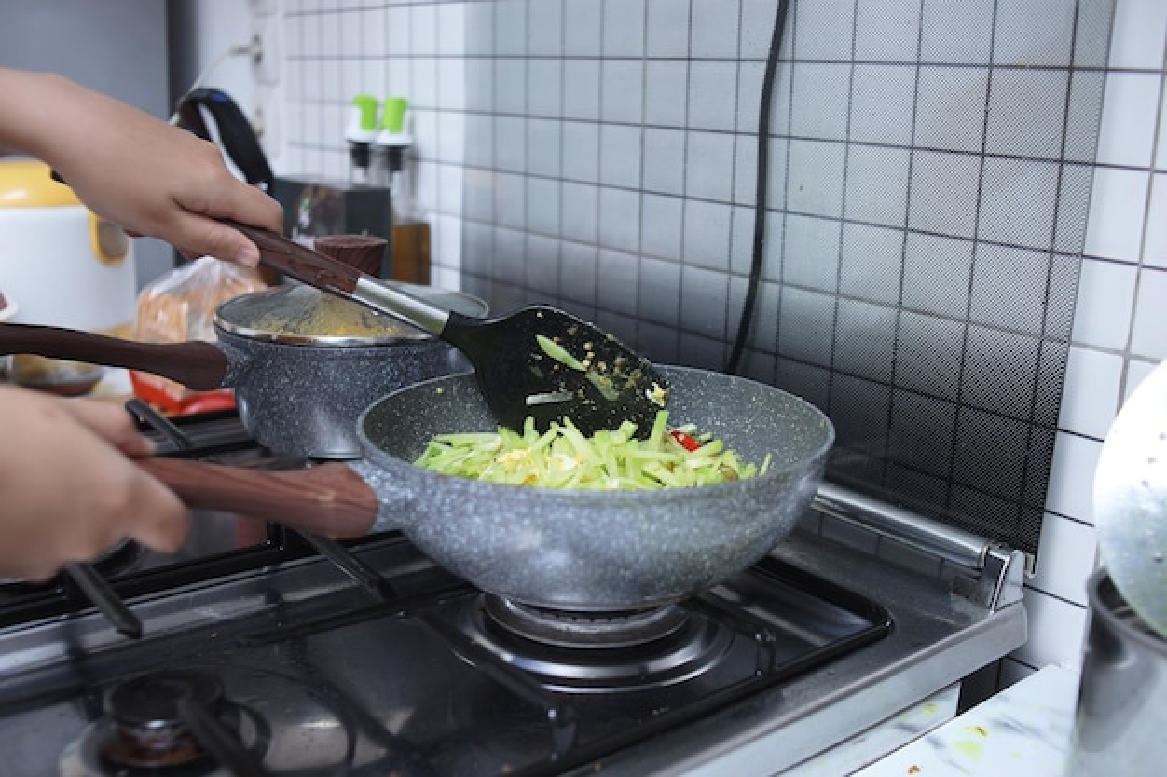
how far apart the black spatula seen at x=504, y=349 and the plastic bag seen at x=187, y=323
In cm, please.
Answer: My estimate is 42.3 cm.
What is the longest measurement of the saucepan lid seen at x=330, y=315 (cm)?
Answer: Around 18.7 cm long.
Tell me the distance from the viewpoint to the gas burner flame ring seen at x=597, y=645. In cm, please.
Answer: Approximately 105.6 cm.
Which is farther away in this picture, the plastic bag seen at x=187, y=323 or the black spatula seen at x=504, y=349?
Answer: The plastic bag is the more distant one.
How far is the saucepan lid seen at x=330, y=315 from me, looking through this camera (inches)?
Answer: The saucepan lid seen at x=330, y=315 sits about 49.0 in away.
